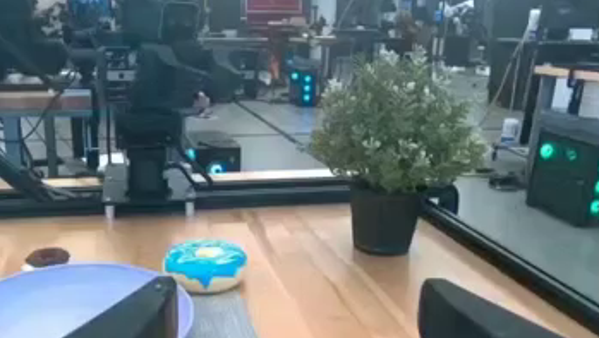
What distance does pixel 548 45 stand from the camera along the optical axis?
3.554 m

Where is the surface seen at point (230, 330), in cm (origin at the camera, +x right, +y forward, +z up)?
(-6.0, 47.2, -14.0)

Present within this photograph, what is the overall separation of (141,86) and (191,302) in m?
0.242

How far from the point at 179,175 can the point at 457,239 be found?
1.256ft

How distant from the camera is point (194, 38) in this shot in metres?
0.628

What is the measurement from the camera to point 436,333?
9.1 cm

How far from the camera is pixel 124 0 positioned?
2.045 feet

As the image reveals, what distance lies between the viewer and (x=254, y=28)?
421.9cm

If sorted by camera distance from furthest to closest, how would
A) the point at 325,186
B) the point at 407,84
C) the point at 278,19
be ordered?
the point at 278,19, the point at 325,186, the point at 407,84

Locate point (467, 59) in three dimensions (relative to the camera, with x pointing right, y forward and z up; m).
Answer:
(1.240, 4.426, 0.809)

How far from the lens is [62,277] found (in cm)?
50.1

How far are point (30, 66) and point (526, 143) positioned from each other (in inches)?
124.59

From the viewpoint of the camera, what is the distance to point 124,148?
2.373 ft

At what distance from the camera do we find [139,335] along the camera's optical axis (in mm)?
80

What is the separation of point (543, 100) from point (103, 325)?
12.575 feet

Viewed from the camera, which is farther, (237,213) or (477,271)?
(237,213)

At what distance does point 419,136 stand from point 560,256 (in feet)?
7.756

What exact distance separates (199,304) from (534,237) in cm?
267.6

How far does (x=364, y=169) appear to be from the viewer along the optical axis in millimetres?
603

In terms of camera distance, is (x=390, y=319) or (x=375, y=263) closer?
(x=390, y=319)

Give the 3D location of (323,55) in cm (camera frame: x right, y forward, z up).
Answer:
(16.5, 435.0, 84.4)

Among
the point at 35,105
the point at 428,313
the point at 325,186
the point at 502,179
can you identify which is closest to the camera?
the point at 428,313

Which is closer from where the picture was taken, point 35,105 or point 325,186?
point 325,186
